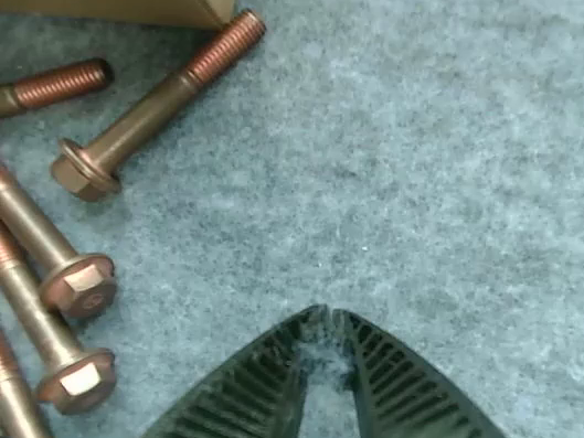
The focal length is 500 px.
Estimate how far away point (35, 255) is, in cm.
14.2
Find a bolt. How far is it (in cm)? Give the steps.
Pixel: (84, 171)
Edge pixels: (62, 185), (235, 62)
Apparent size = √((235 − 62)² + (185 − 62)²) = 212 px
Real size ≈ 6.0 cm
Distance = focal length × real size ÷ apparent size = 500 × 6.0 ÷ 212 = 14.2 cm
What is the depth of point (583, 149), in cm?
13.7
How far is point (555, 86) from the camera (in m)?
0.14
